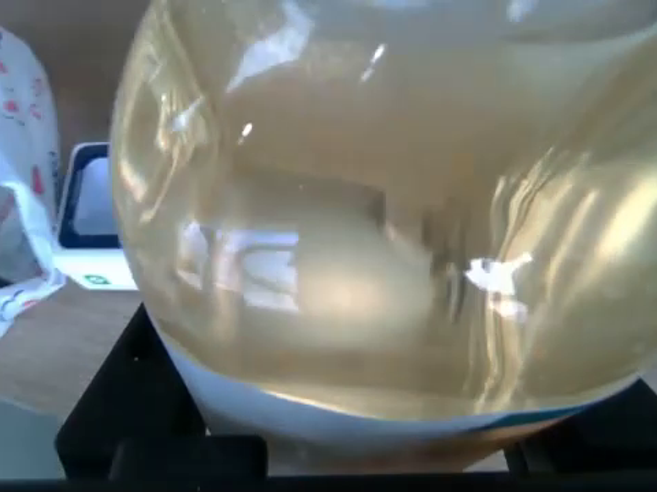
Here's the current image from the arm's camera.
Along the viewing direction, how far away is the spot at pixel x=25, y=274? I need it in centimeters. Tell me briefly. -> The estimated depth of the spot at pixel x=25, y=274 from the camera is 37.5 cm.
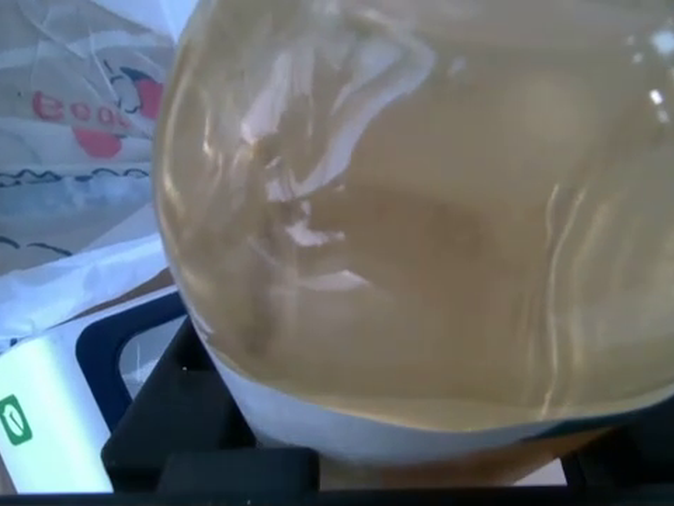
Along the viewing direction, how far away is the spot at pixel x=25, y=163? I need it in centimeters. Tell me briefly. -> The estimated depth of the spot at pixel x=25, y=163 from the camera is 23.1 cm.
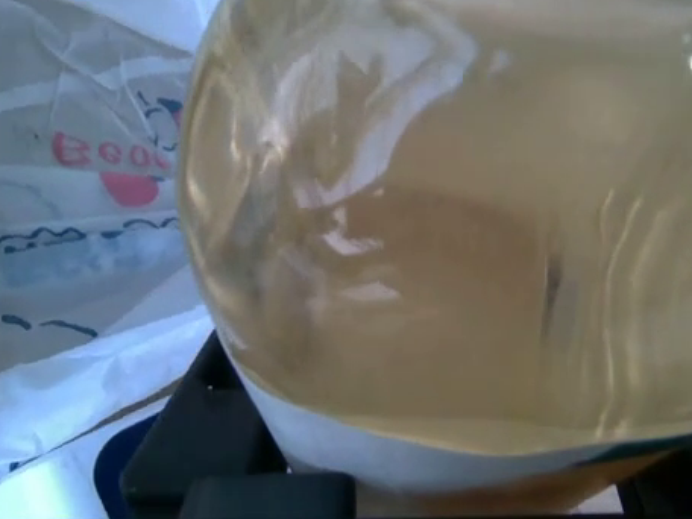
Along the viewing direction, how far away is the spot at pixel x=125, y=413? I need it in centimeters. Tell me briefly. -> The estimated depth of the spot at pixel x=125, y=413 from the camera is 15.0 cm.
